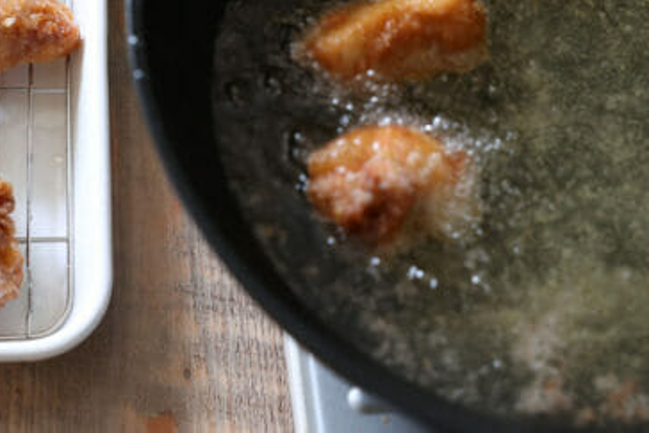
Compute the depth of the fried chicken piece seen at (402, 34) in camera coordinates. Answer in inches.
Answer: 17.9
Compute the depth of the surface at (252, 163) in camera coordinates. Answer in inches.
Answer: 17.7
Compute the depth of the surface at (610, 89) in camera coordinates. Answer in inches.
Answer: 18.2
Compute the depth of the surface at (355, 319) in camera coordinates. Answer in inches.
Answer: 17.1
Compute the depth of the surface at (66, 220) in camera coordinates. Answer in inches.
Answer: 23.7
